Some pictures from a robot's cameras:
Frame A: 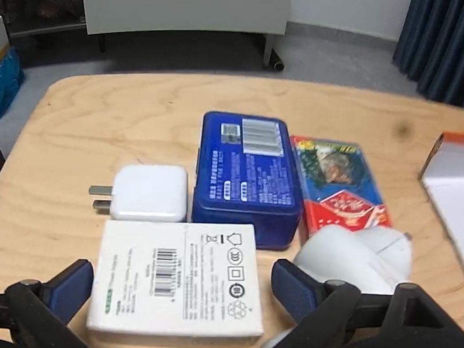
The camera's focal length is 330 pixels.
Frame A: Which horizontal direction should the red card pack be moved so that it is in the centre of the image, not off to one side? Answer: left
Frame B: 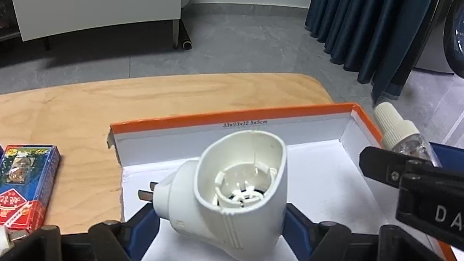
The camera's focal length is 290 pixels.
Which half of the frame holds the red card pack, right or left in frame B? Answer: left
